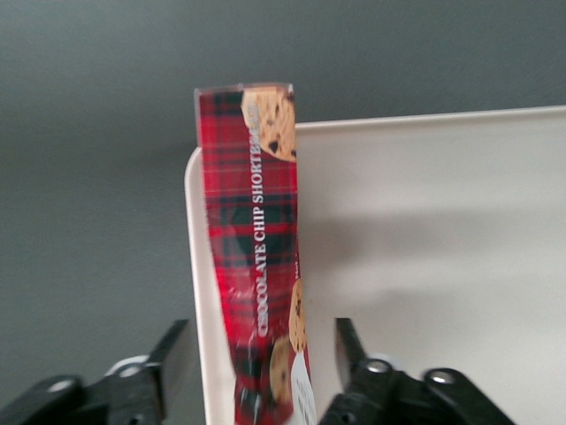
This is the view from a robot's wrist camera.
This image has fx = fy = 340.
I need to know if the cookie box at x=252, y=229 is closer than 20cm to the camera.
yes
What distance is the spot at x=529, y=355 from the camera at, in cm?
22.3cm
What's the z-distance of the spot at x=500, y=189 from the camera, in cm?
22.0cm
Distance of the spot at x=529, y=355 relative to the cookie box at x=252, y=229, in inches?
8.5in
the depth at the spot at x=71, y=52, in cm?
21.0cm
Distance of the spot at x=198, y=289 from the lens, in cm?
21.4cm
